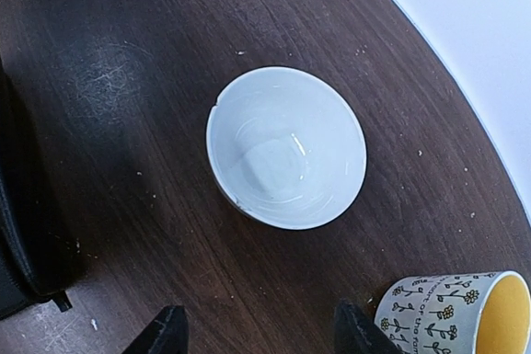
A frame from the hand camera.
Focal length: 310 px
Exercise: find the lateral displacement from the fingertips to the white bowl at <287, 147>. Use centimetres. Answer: For the white bowl at <287, 147>: 2.5cm to the right.
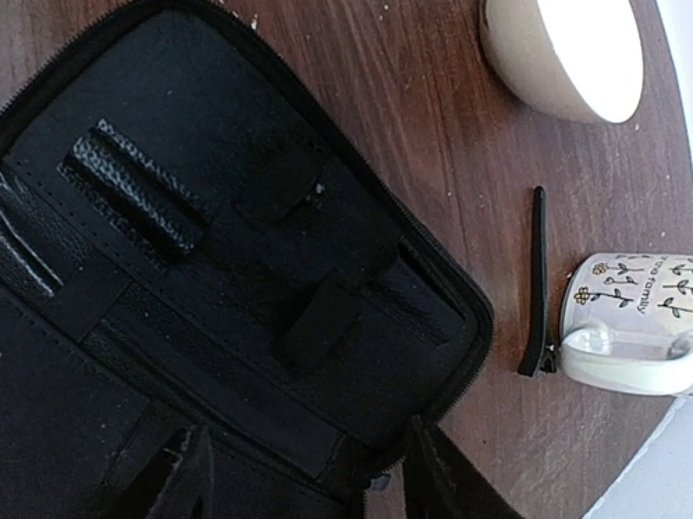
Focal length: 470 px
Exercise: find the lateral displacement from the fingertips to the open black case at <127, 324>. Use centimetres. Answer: For the open black case: 6.3cm to the left.
